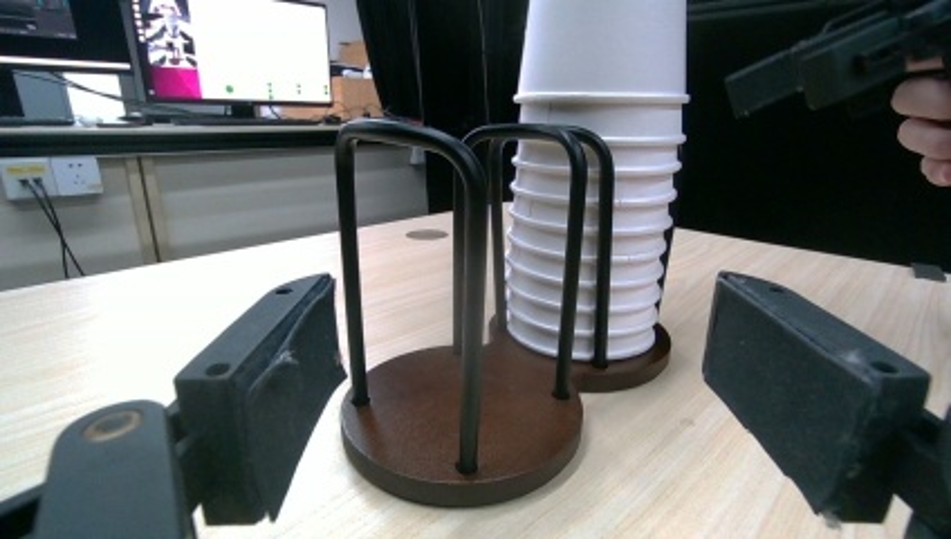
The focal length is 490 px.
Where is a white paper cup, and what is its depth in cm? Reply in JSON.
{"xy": [606, 46], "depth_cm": 21.5}
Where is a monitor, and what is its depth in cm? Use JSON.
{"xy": [236, 52], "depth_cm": 128.2}
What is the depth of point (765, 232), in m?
0.802
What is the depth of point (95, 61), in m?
1.205
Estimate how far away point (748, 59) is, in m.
0.770
